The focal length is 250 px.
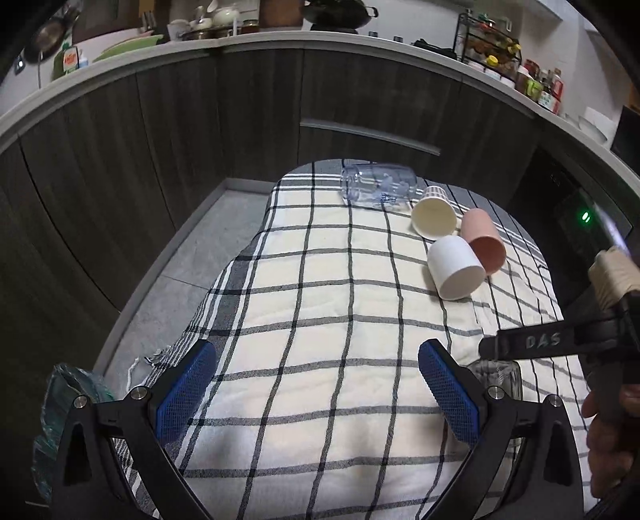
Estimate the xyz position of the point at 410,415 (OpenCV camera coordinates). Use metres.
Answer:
(0.091, 0.141, 0.199)

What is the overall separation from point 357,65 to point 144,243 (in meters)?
1.004

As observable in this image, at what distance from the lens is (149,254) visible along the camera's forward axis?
749mm

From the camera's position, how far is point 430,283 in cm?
31.3

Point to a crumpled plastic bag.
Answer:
(60, 400)

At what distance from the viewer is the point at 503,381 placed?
0.211 metres

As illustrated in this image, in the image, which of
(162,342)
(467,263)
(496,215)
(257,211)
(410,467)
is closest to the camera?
(410,467)

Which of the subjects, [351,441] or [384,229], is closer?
[351,441]

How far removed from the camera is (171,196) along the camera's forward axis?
79.9 cm

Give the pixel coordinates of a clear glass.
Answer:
(378,188)

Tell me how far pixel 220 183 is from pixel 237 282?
3.477 ft

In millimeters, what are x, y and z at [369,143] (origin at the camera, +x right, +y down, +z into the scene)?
(218, -534, 903)

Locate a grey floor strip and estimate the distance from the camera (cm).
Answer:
[192, 272], 89.1 cm

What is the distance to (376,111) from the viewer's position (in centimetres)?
79.0

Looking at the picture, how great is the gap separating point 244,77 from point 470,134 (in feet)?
3.138

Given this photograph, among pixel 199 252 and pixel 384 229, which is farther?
pixel 199 252

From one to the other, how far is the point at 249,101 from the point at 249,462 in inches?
45.29

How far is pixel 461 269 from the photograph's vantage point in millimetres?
250

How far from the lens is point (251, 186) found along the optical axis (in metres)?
1.197

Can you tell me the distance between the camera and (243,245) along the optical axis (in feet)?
3.287
